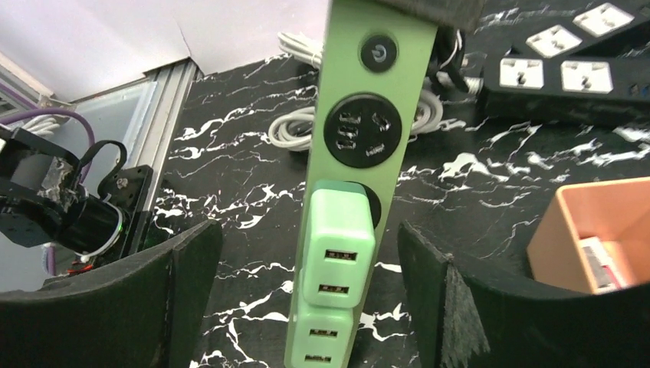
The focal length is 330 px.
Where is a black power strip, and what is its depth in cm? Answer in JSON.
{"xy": [579, 90], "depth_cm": 27.4}
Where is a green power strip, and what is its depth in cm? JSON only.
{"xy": [369, 92], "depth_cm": 14.5}
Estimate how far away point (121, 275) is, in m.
0.08
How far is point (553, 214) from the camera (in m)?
0.20
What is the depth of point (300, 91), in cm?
43.9
